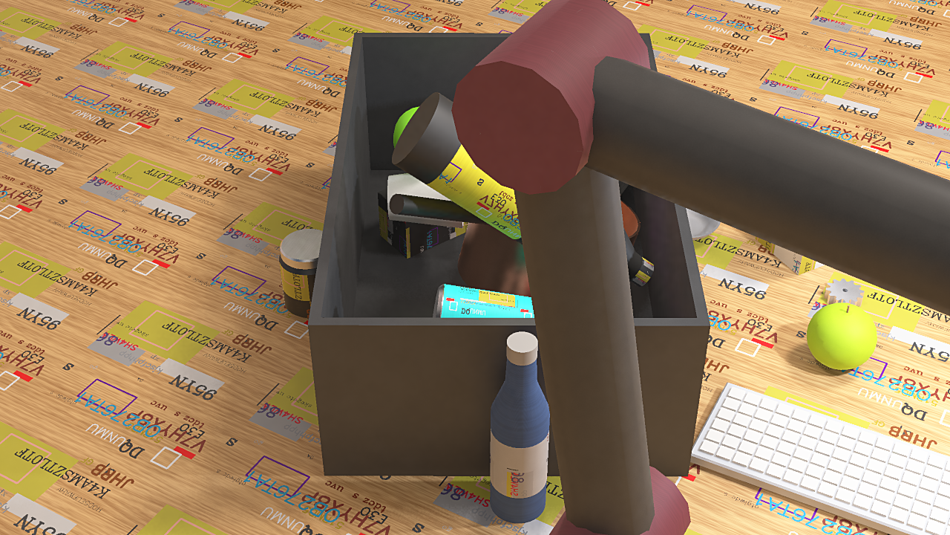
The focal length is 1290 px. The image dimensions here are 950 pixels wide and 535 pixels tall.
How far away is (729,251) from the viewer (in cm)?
173.5

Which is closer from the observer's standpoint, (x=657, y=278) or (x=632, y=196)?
(x=657, y=278)

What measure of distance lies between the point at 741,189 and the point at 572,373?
0.784 feet

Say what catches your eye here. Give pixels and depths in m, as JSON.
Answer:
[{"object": "bottle", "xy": [519, 436], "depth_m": 1.288}]

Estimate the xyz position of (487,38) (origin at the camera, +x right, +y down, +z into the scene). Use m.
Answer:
(0.018, -0.309, 1.745)

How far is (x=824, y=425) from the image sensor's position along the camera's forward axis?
146.3cm

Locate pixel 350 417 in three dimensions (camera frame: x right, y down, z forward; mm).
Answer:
(-131, 159, 1367)

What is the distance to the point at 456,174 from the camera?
4.352 ft

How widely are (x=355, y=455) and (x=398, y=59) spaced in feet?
2.00

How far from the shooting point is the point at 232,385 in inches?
60.44

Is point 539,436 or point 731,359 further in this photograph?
point 731,359

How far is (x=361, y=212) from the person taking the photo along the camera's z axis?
1.74 metres

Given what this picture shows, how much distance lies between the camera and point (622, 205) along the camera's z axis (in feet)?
5.26

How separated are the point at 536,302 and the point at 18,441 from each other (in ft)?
2.51

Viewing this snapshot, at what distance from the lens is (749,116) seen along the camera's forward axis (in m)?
0.82

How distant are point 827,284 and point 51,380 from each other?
97.1 cm

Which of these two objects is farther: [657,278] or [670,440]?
[657,278]

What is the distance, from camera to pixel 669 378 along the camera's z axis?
1.33 metres
